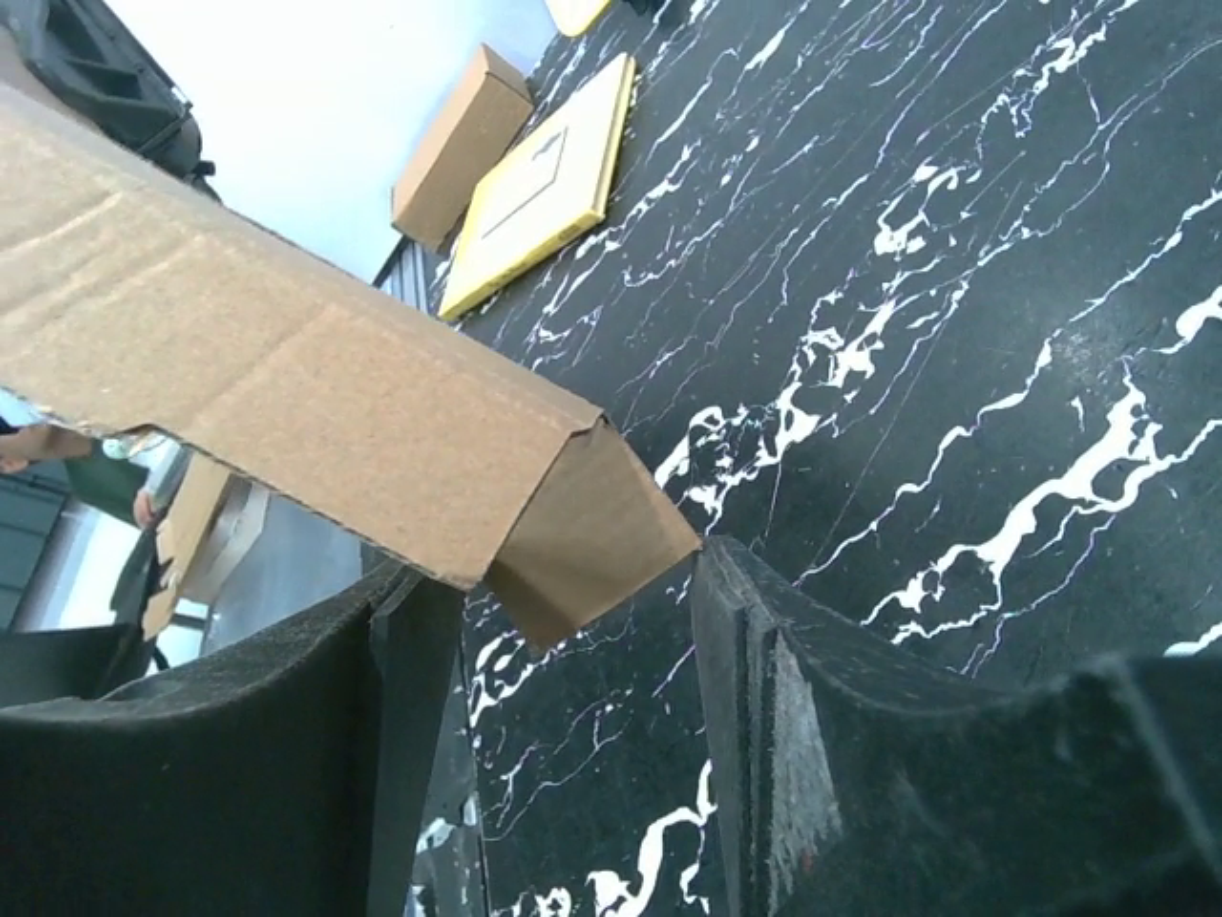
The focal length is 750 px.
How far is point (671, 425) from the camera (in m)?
0.36
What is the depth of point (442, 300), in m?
0.71
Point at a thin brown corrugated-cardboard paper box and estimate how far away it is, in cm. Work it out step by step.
Pixel: (155, 310)
Endpoints: (259, 480), (365, 285)
Span in pixels = √((365 - 259)² + (480 - 285)²) = 222 px
Physical span ≈ 3.5 cm
Depth = focal length · physical span / span in pixels = 750 · 3.5 / 222 = 11.8 cm
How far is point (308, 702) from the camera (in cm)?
7.7
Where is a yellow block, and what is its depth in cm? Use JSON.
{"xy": [545, 191], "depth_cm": 56.3}
